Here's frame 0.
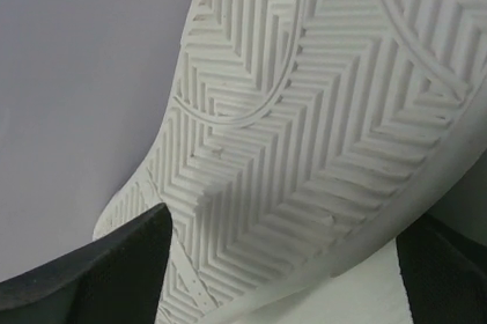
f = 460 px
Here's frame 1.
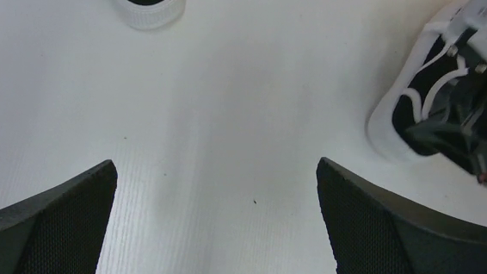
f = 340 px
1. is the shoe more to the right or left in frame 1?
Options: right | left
right
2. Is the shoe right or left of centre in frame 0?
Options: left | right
right
